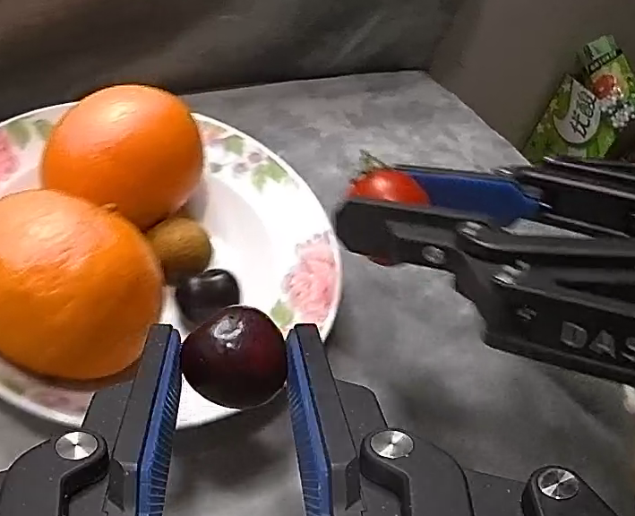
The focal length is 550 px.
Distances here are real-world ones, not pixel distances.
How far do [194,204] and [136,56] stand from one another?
11.8cm

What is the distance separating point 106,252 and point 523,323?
0.384 feet

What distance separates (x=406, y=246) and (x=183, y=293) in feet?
0.313

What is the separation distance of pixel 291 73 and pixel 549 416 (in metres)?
0.291

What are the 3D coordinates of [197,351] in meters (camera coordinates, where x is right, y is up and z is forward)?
(-0.026, -0.021, 0.116)

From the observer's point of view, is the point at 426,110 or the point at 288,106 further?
the point at 426,110

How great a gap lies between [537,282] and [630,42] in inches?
35.04

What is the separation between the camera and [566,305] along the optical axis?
0.363ft

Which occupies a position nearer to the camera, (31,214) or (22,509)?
(22,509)

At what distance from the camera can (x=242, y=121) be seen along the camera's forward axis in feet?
1.111

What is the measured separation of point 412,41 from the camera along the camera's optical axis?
447 millimetres

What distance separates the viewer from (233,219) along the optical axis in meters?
0.261

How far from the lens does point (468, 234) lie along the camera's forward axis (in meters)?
0.146

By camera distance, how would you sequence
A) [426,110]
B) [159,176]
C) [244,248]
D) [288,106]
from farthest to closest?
[426,110], [288,106], [244,248], [159,176]

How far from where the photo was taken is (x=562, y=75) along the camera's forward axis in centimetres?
71.5

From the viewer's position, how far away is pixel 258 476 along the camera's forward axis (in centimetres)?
18.9

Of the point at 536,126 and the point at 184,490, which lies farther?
the point at 536,126

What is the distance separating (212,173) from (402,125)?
18.2 centimetres

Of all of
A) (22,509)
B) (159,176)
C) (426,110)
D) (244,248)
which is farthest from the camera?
(426,110)

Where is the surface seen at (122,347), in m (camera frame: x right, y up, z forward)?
(-0.061, -0.029, 0.165)

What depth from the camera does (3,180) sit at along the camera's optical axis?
0.217 meters

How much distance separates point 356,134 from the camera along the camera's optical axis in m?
0.370

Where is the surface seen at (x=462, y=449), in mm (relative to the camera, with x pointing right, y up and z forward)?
(64, -82, 222)
